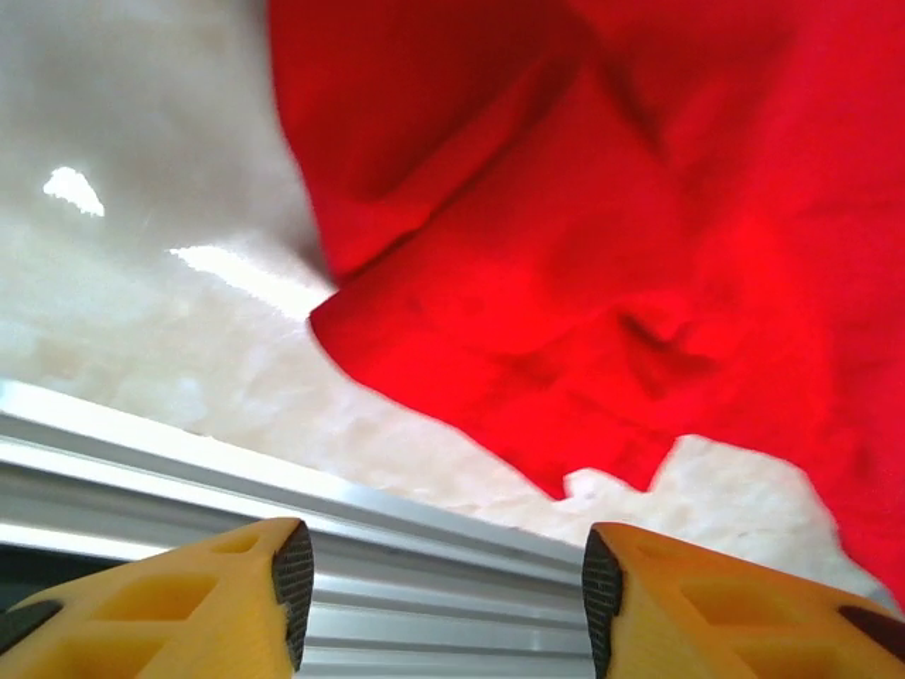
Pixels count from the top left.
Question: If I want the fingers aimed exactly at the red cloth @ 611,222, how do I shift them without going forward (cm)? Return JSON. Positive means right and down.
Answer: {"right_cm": 4.1, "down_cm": -3.8}

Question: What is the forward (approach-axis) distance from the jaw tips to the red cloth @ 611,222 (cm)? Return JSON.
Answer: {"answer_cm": 7.2}

